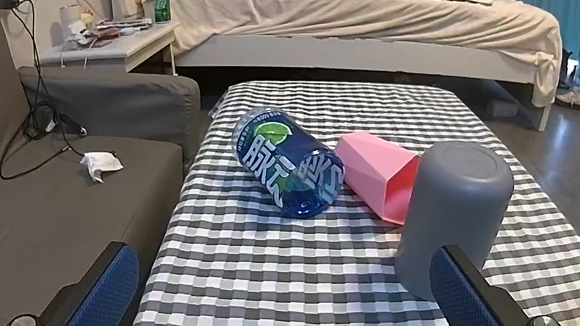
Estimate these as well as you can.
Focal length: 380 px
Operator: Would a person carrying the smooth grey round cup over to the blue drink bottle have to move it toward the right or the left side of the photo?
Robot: left
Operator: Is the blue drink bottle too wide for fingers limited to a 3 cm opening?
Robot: yep
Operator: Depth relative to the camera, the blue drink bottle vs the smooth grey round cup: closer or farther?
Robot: farther
